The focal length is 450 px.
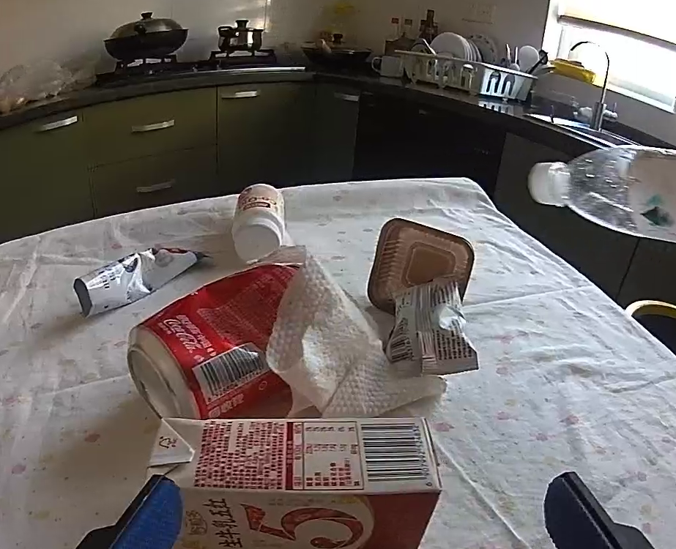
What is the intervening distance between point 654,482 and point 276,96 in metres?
1.636

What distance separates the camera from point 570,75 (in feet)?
4.288

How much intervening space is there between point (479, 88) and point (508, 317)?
120.3cm

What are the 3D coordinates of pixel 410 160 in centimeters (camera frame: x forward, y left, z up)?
(132.9, -21.4, 35.0)

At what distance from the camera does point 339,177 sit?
164.2cm

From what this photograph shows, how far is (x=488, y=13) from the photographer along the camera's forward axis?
4.941 ft

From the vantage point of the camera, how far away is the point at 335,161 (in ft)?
5.407

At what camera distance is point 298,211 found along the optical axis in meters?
0.476

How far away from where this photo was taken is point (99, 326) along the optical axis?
11.88 inches

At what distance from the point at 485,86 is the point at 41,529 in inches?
59.25

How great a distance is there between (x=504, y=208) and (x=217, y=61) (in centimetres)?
126.3

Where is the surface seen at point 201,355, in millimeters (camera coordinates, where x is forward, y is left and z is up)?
(199, 63, -36)

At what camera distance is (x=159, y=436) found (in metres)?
0.161

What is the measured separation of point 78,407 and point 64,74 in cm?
168.6

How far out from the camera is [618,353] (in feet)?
1.037

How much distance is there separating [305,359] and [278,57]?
6.269 feet

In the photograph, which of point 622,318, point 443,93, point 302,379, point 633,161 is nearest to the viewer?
point 302,379

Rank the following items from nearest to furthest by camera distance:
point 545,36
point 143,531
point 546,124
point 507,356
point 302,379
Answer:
point 143,531, point 302,379, point 507,356, point 546,124, point 545,36

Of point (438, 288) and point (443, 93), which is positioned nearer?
point (438, 288)

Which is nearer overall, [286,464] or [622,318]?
[286,464]

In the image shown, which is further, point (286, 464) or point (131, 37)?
point (131, 37)

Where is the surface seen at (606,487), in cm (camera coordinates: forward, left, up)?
(20.2, -15.4, -11.5)

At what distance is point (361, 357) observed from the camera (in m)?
0.243
